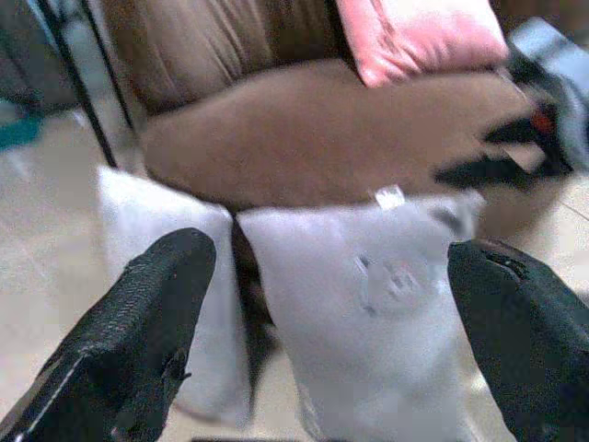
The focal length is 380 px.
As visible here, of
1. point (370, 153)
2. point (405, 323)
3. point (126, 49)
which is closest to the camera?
point (405, 323)

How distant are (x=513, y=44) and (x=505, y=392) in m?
0.265

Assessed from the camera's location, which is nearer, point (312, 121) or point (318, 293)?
point (318, 293)

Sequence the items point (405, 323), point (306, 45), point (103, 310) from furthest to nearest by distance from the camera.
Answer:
point (306, 45), point (405, 323), point (103, 310)

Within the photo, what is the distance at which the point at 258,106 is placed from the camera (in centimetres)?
58.5

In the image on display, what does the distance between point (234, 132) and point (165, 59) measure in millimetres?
235

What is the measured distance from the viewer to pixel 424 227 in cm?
39.4

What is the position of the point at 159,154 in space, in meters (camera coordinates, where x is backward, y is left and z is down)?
(-0.591, 0.223, -0.107)

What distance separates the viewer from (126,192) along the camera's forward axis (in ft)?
1.602

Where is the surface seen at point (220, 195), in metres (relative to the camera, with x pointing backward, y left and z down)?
(-0.525, 0.112, -0.036)

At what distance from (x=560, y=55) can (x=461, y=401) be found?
1.327 ft

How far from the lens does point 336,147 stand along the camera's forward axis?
19.42 inches

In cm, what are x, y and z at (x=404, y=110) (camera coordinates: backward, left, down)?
(-52.9, -14.7, -15.8)

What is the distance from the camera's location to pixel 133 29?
0.619 m

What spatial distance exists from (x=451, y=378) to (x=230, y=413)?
35.3 centimetres

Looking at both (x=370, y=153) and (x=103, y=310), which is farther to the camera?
(x=370, y=153)

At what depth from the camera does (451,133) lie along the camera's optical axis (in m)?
0.490

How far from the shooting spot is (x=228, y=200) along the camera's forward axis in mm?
523

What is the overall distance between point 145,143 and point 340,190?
0.366 meters

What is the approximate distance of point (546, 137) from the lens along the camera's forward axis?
28.3 cm

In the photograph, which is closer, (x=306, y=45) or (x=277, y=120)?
(x=277, y=120)

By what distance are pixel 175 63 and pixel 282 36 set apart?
28.0 cm

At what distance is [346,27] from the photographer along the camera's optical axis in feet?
2.155
